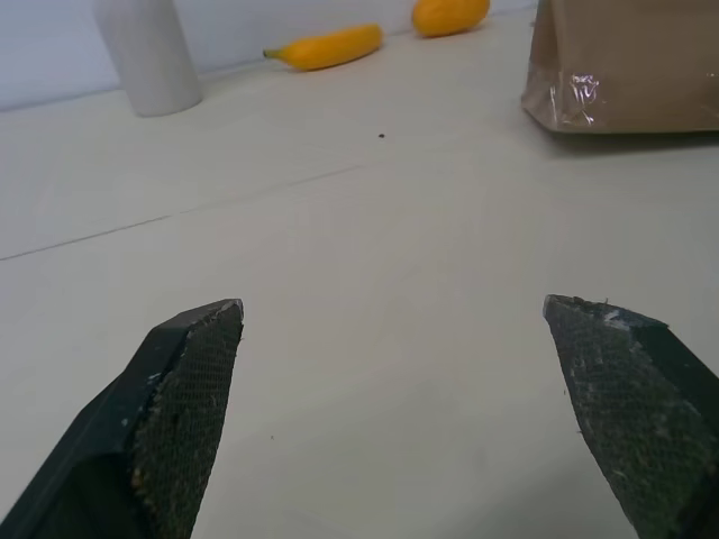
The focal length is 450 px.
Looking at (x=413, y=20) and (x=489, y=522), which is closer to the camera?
(x=489, y=522)

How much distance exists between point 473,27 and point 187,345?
0.750 meters

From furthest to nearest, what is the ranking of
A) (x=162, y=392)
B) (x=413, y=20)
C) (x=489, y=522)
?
(x=413, y=20) > (x=489, y=522) > (x=162, y=392)

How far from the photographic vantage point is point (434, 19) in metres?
0.625

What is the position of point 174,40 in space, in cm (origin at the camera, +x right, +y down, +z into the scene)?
(-20.1, -25.4, 48.2)

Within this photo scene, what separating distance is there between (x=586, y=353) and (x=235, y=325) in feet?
0.242

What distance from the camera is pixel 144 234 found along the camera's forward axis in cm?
29.0

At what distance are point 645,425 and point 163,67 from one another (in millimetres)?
547

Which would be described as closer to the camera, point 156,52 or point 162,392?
point 162,392

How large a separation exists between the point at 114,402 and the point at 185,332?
0.016 meters

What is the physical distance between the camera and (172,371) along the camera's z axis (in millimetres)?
68

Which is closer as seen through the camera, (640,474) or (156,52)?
(640,474)

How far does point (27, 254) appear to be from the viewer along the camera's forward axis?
0.941 feet

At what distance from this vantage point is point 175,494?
0.221 feet

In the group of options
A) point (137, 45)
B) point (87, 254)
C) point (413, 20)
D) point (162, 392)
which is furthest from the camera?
point (413, 20)

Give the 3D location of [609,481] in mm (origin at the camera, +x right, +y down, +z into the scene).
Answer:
(43, 36, 77)

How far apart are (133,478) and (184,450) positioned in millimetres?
12

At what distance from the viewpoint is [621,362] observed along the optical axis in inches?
2.92

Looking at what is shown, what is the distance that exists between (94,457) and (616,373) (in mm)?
80

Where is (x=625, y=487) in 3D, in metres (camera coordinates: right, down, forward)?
(0.043, 0.035, 0.073)

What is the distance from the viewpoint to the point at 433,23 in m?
0.628

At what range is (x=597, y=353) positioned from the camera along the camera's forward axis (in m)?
0.082

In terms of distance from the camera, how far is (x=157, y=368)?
0.067m
